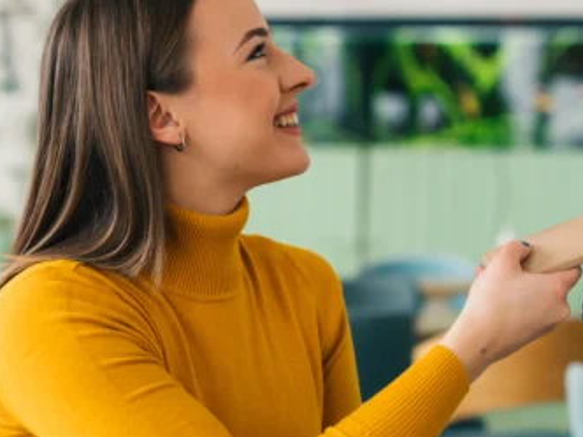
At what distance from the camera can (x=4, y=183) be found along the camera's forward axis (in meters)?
6.85

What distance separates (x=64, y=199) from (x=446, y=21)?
16.8 feet

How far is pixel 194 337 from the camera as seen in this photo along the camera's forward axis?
1.47 m

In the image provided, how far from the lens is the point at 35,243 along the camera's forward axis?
1.47 metres

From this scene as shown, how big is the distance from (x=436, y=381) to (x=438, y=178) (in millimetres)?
5142

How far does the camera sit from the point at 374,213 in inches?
254

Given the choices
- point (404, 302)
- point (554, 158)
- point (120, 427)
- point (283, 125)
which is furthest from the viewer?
point (554, 158)

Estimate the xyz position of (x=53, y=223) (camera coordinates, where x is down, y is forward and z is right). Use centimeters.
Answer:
(1, 148, -23)

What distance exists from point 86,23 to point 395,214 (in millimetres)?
5017

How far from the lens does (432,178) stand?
638cm

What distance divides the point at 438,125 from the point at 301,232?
76cm

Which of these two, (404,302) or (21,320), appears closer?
(21,320)

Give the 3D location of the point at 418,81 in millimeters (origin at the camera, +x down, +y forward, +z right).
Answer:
(-593, 6392, 549)

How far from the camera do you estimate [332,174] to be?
254 inches

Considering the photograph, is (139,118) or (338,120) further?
(338,120)

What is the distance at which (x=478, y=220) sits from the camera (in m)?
6.35

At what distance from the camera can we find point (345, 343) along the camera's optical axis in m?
1.68

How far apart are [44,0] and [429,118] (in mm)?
1830

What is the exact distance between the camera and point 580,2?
640cm

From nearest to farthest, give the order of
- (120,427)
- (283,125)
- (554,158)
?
(120,427) → (283,125) → (554,158)

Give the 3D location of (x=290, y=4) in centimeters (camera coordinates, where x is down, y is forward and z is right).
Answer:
(-95, 661, 0)

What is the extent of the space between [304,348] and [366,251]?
16.1 ft

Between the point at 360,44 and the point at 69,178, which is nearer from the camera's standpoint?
the point at 69,178
